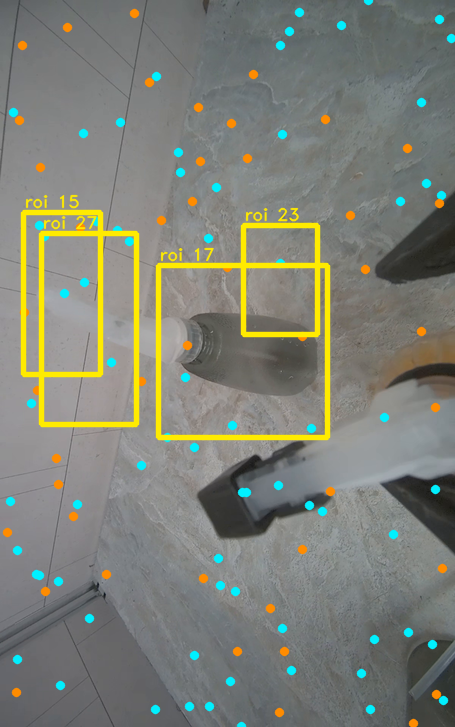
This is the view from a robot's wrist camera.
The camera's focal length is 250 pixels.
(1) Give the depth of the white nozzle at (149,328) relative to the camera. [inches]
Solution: approximately 5.9 in
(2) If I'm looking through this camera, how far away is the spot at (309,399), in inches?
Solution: approximately 11.3 in
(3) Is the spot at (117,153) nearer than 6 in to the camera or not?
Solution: no
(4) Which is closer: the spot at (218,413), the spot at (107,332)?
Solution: the spot at (107,332)
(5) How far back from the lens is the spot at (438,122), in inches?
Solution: approximately 8.8 in
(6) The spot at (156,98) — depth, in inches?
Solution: approximately 15.2 in
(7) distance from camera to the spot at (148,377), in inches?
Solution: approximately 17.8 in
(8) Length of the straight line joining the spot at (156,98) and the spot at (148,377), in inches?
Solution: approximately 17.0 in
